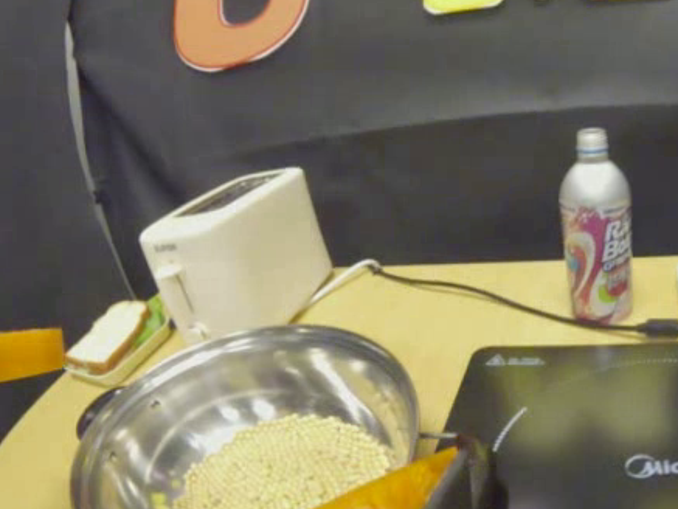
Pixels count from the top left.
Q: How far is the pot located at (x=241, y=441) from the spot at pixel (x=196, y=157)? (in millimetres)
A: 553
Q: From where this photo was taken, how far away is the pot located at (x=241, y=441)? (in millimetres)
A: 393
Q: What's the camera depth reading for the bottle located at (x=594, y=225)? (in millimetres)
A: 386
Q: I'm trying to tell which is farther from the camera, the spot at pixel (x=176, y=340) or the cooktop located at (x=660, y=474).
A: spot at pixel (x=176, y=340)
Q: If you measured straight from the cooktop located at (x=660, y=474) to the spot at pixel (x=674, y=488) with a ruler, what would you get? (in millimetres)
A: 13
